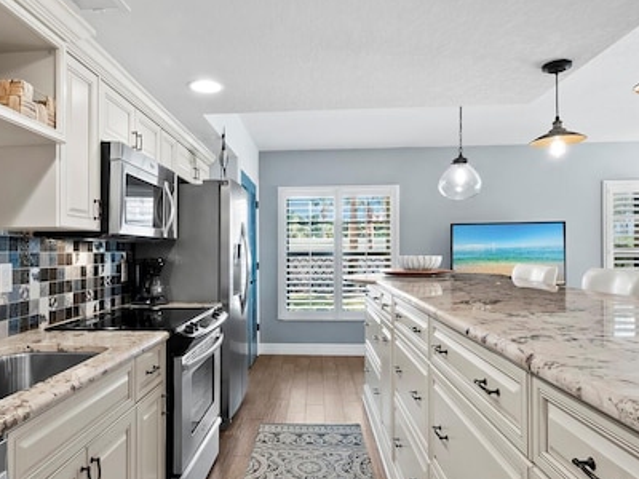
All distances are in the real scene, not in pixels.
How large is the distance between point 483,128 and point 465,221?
4.08ft

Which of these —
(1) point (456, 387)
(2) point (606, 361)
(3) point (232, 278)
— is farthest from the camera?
(3) point (232, 278)

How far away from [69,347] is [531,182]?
565 cm

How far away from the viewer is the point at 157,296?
3023 mm

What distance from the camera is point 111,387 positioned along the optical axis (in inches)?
58.0

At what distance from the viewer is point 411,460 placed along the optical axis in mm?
1970

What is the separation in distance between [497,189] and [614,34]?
3.82 meters

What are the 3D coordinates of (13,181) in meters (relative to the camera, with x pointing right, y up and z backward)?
(-1.23, 0.23, -1.73)

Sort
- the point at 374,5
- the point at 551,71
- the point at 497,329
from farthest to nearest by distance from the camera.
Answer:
the point at 551,71 → the point at 374,5 → the point at 497,329

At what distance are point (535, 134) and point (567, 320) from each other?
15.2 ft

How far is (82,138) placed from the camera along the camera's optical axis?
1.94 metres

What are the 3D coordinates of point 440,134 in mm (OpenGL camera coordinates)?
(1332, 1179, -5290)

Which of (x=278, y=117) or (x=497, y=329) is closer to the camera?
(x=497, y=329)

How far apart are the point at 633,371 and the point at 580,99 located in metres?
4.09

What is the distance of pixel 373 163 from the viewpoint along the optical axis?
586cm

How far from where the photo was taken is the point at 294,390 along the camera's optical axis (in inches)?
165

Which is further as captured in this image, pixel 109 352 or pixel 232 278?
pixel 232 278

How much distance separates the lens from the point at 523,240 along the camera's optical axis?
18.8ft

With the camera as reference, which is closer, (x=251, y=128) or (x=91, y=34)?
(x=91, y=34)

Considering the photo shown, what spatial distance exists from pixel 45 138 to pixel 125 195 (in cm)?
58

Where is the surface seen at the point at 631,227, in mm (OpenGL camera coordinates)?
(3758, 140, -5862)

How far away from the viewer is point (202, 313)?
2.56 meters

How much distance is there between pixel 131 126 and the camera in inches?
97.3
